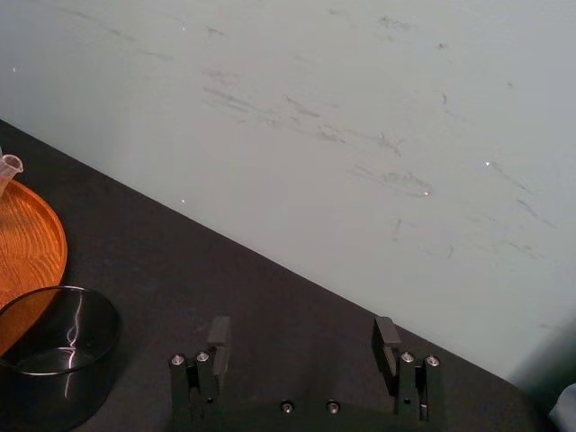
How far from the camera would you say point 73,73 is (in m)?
0.464

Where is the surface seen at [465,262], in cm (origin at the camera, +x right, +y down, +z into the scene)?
(20.1, 4.7, 40.3)

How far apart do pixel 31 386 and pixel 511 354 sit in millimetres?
477

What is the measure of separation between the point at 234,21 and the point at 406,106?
0.205 m

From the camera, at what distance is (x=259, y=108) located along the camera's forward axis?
41.2cm

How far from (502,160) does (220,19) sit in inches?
13.07

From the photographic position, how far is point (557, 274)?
37.7 cm

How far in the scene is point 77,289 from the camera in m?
0.238

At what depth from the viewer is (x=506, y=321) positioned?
1.358ft

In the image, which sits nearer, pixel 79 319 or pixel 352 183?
pixel 79 319

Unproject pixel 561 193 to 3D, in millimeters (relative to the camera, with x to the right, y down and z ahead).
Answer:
(268, -27, 347)

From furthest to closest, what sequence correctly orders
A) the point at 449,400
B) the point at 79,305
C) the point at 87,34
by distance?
1. the point at 87,34
2. the point at 449,400
3. the point at 79,305

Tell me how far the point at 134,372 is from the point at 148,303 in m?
0.074

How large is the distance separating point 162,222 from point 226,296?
142mm

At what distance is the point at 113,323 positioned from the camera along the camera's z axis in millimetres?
232

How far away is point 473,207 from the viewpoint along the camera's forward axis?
37.8 centimetres

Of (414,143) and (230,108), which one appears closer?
(414,143)

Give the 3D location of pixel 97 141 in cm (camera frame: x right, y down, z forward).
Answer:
(-26.8, -11.1, 49.0)

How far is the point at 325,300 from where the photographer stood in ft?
1.425

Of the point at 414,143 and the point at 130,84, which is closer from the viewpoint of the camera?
the point at 414,143

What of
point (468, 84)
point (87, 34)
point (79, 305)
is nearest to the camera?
point (79, 305)

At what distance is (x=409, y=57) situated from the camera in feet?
1.126

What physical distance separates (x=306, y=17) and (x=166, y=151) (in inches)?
9.42
